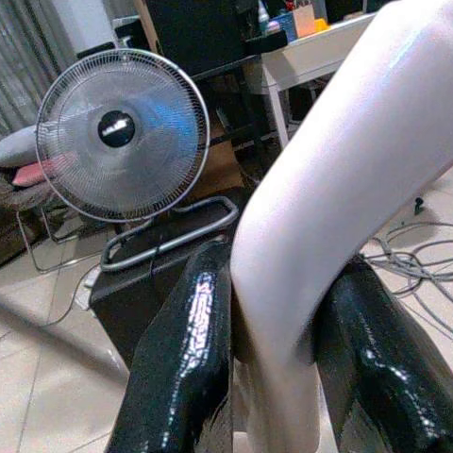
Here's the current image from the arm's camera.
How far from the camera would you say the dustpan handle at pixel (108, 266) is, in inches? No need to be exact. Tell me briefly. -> Looking through the camera, the dustpan handle at pixel (108, 266) is about 38 inches away.
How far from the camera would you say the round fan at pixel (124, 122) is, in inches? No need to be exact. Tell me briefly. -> Looking through the camera, the round fan at pixel (124, 122) is about 35 inches away.
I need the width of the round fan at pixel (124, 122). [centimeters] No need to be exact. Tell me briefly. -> The breadth of the round fan at pixel (124, 122) is about 42 centimeters.
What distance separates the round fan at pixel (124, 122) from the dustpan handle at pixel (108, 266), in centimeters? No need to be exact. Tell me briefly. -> The round fan at pixel (124, 122) and the dustpan handle at pixel (108, 266) are 36 centimeters apart.
